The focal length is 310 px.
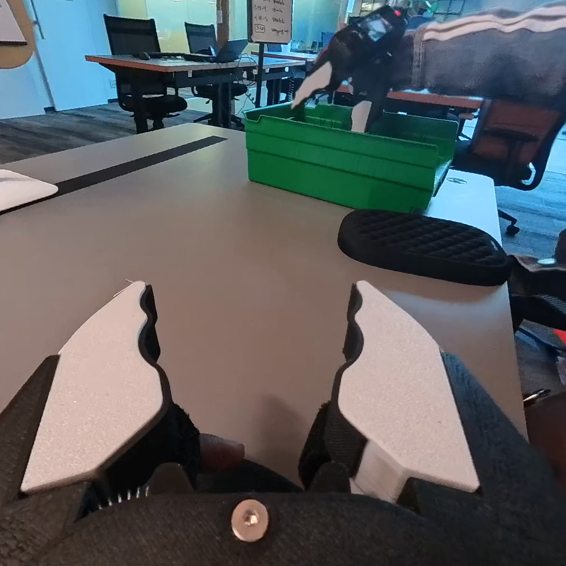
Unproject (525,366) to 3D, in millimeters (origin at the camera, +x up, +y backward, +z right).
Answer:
(-331, -1302, 928)

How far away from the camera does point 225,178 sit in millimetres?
555

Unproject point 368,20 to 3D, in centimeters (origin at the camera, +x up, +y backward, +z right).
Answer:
(31.6, -41.7, 9.8)

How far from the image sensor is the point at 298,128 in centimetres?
46.0

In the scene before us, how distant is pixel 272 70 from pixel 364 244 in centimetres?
392.9

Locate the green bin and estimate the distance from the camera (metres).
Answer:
(345, 164), 0.459 metres

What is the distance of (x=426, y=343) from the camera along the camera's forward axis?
0.094m

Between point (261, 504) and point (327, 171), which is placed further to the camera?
point (327, 171)

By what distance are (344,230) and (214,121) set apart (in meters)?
3.400

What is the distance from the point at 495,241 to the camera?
40.0 cm

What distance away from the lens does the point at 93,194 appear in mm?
442

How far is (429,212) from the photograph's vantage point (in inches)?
19.97

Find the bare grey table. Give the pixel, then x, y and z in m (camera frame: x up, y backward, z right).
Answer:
(162, 253), at (0.031, -0.335, -0.134)

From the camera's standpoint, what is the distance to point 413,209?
1.499ft

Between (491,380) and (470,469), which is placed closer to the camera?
(470,469)

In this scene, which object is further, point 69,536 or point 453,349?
point 453,349

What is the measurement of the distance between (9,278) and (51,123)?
462.4 centimetres

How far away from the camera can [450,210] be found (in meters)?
0.526

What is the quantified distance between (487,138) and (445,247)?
1.820 m
